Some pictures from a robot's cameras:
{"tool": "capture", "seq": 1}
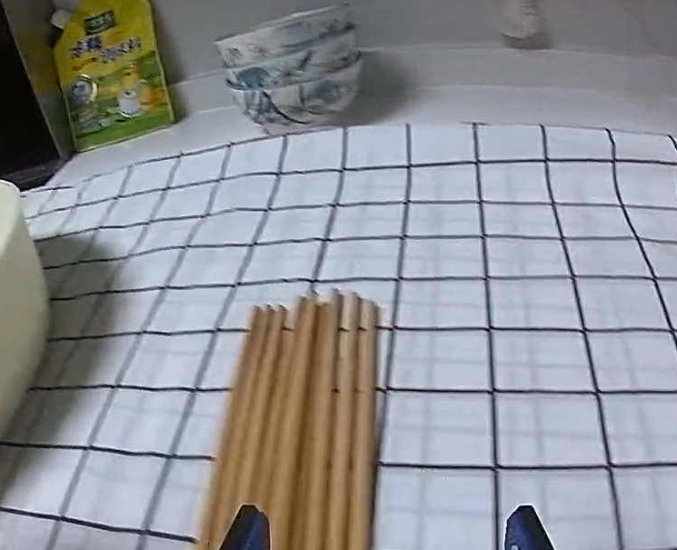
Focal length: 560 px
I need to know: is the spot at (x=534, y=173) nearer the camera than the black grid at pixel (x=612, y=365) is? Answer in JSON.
{"value": false}
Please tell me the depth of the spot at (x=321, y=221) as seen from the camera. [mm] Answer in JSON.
{"value_mm": 360}
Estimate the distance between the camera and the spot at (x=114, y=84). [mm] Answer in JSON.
{"value_mm": 553}
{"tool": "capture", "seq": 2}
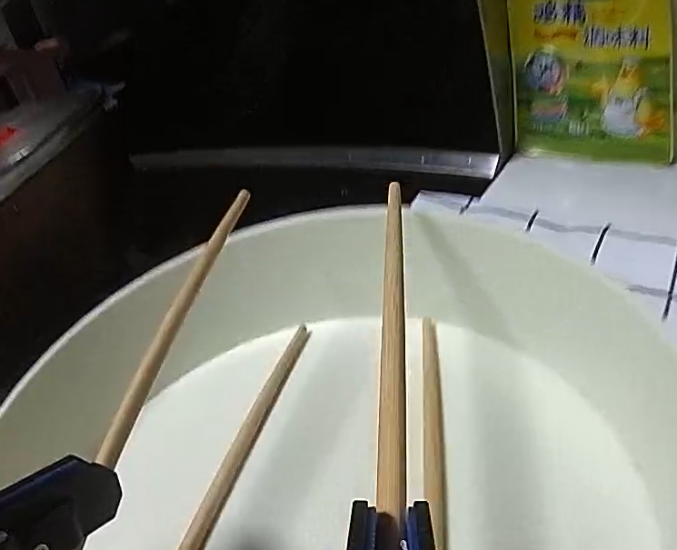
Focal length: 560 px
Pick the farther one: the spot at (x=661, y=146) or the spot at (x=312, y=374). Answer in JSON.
{"value": "spot at (x=661, y=146)"}
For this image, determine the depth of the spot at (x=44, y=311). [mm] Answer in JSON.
{"value_mm": 294}
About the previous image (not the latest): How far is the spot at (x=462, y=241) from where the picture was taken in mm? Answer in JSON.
{"value_mm": 322}
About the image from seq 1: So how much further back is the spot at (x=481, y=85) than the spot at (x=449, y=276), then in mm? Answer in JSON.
{"value_mm": 225}
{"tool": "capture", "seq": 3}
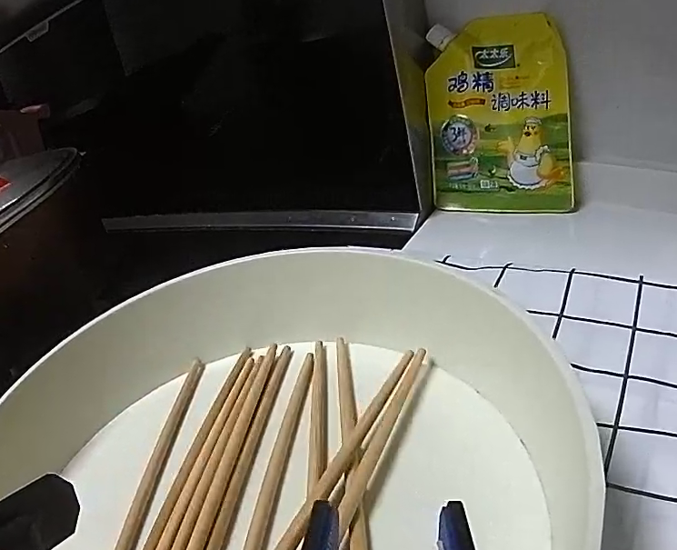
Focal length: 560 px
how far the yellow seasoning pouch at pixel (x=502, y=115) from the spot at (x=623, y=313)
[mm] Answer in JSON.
{"value_mm": 220}
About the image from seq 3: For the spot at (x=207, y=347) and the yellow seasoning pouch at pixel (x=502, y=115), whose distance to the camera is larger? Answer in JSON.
{"value": "yellow seasoning pouch at pixel (x=502, y=115)"}
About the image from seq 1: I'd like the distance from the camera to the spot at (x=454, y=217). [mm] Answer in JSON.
{"value_mm": 342}
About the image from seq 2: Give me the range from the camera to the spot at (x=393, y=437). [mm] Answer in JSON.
{"value_mm": 134}
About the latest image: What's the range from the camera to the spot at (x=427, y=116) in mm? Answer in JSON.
{"value_mm": 485}
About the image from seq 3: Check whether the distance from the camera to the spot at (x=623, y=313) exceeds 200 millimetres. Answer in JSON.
{"value": true}
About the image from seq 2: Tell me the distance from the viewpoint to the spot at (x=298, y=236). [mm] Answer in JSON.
{"value_mm": 262}
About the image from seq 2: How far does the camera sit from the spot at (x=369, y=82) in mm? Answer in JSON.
{"value_mm": 437}
